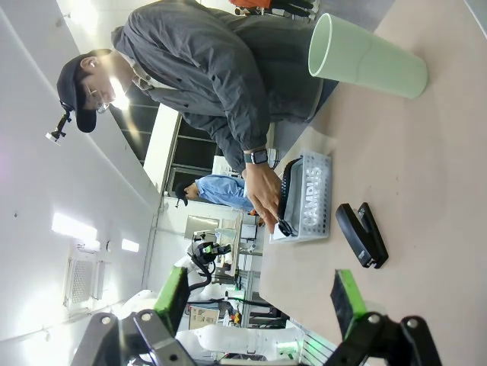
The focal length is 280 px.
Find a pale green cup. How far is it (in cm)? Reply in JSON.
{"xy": [347, 53], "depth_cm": 28.2}
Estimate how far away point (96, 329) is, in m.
0.075
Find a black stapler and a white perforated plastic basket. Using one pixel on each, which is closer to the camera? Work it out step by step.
Black stapler: pixel (364, 238), depth ≈ 38.4 cm
White perforated plastic basket: pixel (315, 216), depth ≈ 59.0 cm
Compare the depths: 38.4 < 59.0
Answer: black stapler
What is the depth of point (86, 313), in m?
2.705
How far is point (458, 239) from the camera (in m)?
0.232
